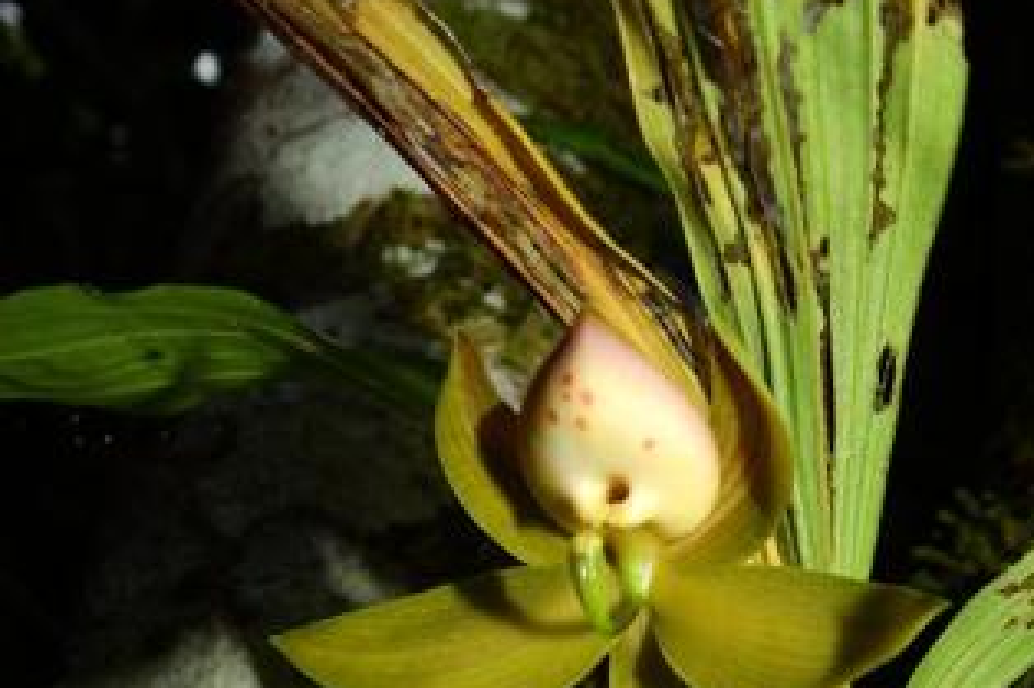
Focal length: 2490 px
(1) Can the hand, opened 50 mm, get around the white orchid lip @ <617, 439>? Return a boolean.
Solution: True
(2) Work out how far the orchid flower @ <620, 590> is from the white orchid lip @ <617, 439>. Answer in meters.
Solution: Around 0.018 m.
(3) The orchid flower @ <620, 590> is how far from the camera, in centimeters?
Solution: Approximately 22.6 cm.
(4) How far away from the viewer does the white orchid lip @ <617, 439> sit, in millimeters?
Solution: It's 213 mm away.
